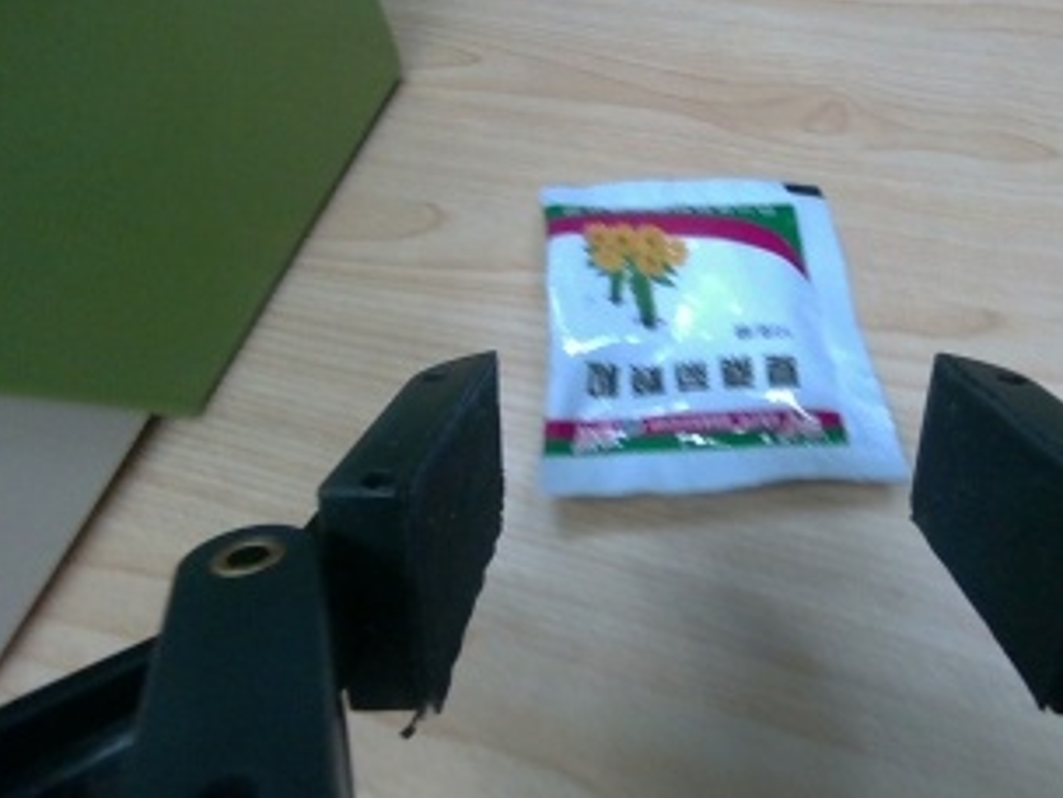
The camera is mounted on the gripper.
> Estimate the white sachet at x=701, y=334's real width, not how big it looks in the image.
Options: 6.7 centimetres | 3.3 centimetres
6.7 centimetres
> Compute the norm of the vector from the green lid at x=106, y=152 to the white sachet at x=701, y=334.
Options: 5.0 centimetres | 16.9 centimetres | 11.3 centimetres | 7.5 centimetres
11.3 centimetres
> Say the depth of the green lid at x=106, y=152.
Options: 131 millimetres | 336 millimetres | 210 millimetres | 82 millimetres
131 millimetres
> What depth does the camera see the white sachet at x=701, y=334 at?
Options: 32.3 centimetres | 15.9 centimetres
15.9 centimetres
